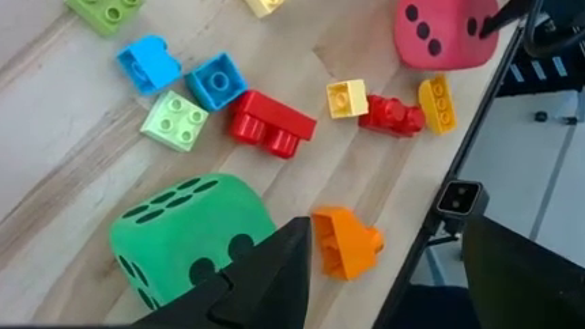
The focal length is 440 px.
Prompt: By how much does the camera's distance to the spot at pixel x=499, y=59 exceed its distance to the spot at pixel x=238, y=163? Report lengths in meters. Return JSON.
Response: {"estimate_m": 0.215}

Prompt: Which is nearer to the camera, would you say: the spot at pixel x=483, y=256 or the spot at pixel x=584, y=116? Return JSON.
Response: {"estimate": "spot at pixel x=483, y=256"}

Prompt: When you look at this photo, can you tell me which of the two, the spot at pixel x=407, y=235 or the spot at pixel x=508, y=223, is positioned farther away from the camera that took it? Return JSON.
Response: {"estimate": "spot at pixel x=508, y=223"}

